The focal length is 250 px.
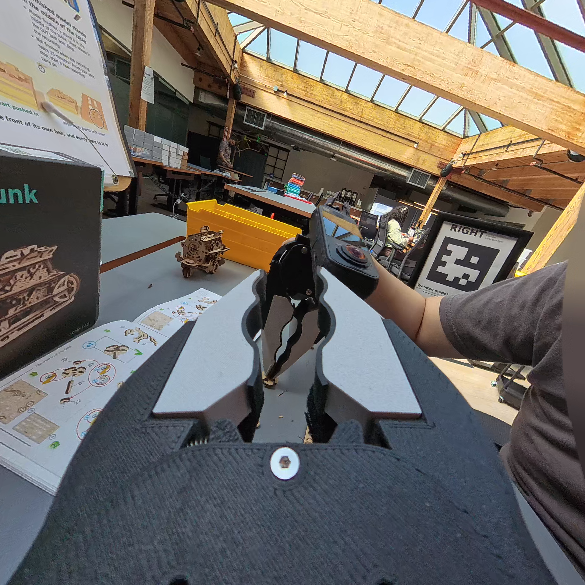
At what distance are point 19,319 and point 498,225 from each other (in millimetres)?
1001

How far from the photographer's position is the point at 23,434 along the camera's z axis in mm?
168

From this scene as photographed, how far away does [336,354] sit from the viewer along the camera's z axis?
0.079m

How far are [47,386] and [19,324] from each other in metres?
0.055

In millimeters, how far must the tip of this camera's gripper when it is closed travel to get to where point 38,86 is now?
362

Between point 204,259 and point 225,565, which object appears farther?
point 204,259

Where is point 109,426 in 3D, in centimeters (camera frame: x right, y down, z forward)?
(-4.5, 3.3, 6.0)

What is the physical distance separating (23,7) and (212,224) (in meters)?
0.359

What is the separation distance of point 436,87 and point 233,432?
15.914 feet

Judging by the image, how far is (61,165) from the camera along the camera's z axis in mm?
183

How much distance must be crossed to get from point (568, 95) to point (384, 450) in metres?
5.728

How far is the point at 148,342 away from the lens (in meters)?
0.262

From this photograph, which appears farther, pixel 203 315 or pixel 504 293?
pixel 504 293

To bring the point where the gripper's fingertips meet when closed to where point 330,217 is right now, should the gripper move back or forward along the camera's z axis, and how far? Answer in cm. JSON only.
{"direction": "forward", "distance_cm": 6.2}

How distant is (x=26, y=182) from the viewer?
16.5cm

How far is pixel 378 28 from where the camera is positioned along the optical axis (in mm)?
3202

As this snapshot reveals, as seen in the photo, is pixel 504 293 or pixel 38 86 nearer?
pixel 38 86

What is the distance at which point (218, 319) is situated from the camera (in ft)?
0.310

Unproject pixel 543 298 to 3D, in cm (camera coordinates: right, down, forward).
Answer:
(30.9, 0.7, 30.2)

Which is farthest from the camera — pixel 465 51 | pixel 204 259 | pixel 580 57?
pixel 580 57

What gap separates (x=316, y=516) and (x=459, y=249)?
0.927 meters

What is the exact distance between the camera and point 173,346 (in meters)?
0.083

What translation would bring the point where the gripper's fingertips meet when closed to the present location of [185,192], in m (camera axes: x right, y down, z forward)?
(-1.758, -1.624, 3.866)

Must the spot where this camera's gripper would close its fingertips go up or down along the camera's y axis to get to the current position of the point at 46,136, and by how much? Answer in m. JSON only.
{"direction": "up", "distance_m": 0.157}

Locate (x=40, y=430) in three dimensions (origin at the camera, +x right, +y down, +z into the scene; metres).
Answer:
(-0.177, 0.097, 0.173)

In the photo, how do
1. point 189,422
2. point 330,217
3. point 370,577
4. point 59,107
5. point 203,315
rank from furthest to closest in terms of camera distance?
point 59,107
point 330,217
point 203,315
point 189,422
point 370,577

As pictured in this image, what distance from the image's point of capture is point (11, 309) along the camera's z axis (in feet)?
0.606
